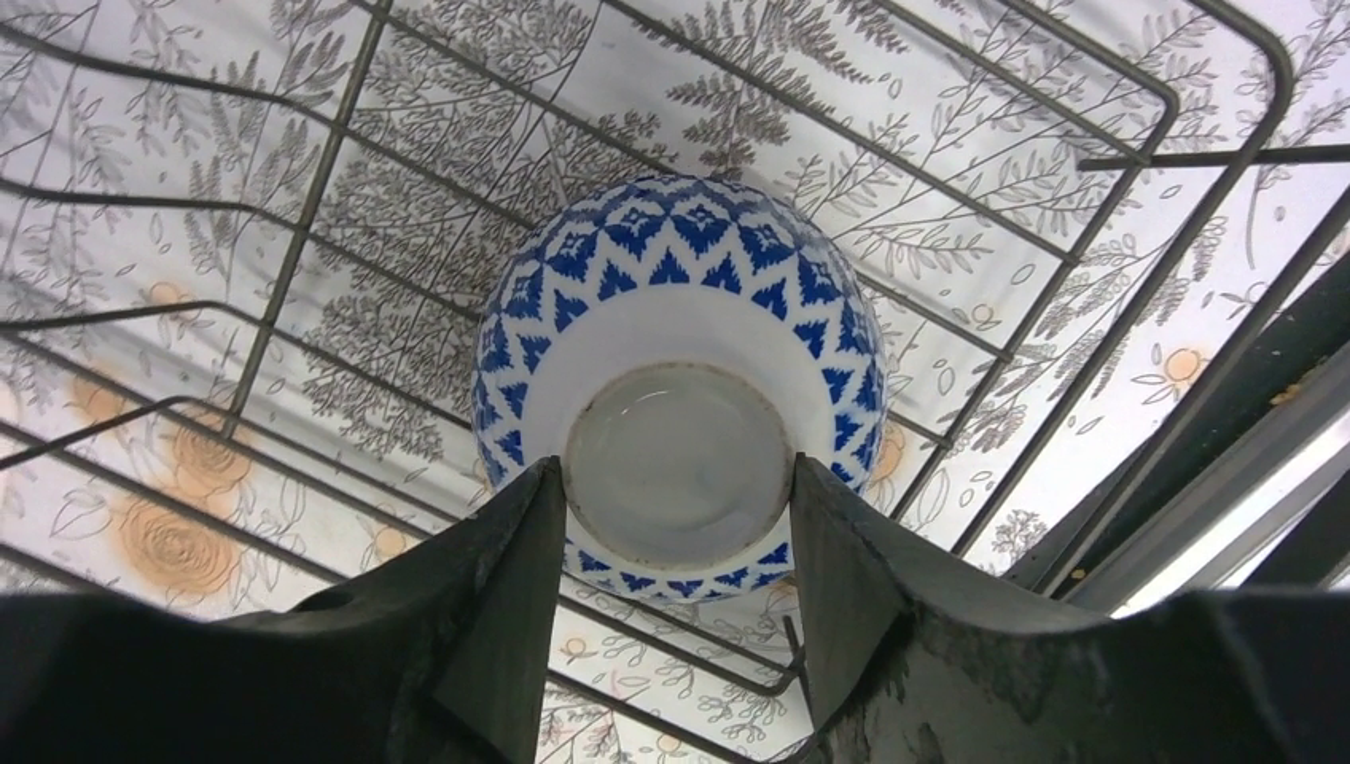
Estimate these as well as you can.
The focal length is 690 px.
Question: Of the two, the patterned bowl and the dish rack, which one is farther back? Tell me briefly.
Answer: Farther: the dish rack

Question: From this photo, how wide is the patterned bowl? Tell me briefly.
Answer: roughly 96 millimetres

